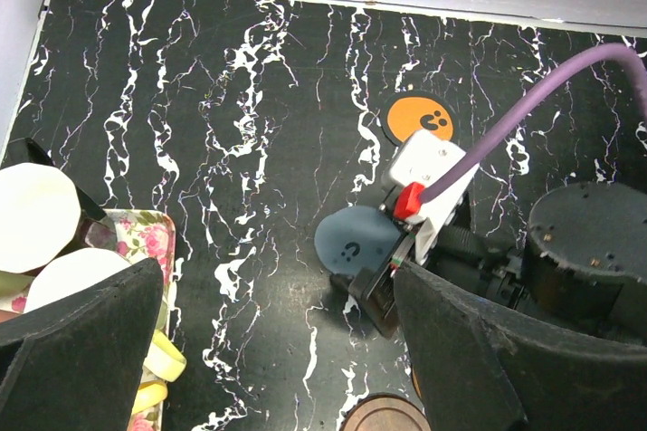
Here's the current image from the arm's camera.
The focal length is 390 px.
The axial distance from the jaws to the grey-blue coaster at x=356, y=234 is 6 inches.
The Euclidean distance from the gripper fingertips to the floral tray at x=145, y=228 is 11 inches.
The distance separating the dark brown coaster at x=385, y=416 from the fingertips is 11 inches.
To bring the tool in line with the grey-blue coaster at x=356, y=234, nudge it right.
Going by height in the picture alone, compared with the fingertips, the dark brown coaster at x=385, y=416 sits lower.
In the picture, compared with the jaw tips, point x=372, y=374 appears lower.
